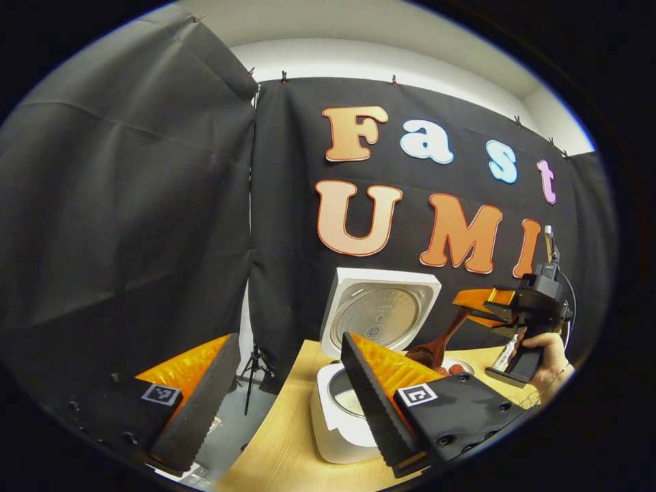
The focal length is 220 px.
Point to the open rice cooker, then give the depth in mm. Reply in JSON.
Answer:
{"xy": [338, 410], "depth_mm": 291}

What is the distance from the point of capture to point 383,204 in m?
0.813

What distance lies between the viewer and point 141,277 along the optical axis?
0.355 metres

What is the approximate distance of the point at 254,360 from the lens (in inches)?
39.55

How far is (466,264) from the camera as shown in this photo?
779mm

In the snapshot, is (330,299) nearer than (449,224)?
Yes

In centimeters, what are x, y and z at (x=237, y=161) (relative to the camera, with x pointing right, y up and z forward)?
(-34.1, 37.9, 74.1)

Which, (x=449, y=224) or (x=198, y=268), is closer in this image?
(x=198, y=268)

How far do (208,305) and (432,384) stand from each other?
0.755 metres

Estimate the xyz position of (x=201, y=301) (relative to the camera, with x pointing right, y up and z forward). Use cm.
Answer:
(-40.7, -21.1, 60.5)

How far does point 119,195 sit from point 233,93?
0.684 metres

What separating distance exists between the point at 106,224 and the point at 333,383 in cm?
59.6

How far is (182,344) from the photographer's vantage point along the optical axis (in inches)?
19.81

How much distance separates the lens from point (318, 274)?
2.987ft

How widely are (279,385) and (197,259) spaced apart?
102.7 centimetres

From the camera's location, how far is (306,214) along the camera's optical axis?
88.9 cm

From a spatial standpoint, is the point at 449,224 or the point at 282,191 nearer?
the point at 449,224

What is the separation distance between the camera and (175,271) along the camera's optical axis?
1.571 feet
